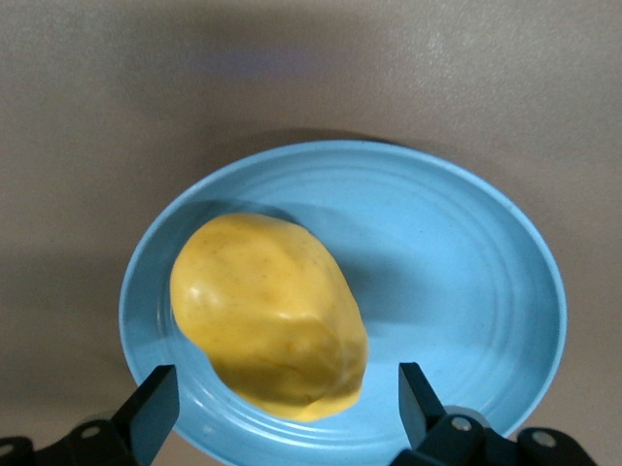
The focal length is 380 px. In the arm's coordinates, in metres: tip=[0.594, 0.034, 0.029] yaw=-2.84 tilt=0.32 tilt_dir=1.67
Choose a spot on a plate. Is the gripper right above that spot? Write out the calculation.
Plate: at (452, 274)
Where the gripper would land: (288, 371)
Error right in the image ≈ 0.072 m
Error up in the image ≈ 0.034 m
Image right, in the arm's axes = (cos(yaw), sin(yaw)) = (cos(-2.84), sin(-2.84)) = (-0.955, -0.297)
Image up, in the arm's axes = (-sin(yaw), cos(yaw)) = (0.297, -0.955)
Move = error right × image right + error up × image up = 0.072 × (-0.955, -0.297) + 0.034 × (0.297, -0.955) = (-0.059, -0.054) m
New position = tip + move = (0.594, 0.034) + (-0.059, -0.054) = (0.535, -0.020) m
Distance to move = √((-0.059)² + (-0.054)²) = 0.080 m
Lined up (within 0.02 m)? 0.080 ≥ 0.02, so no
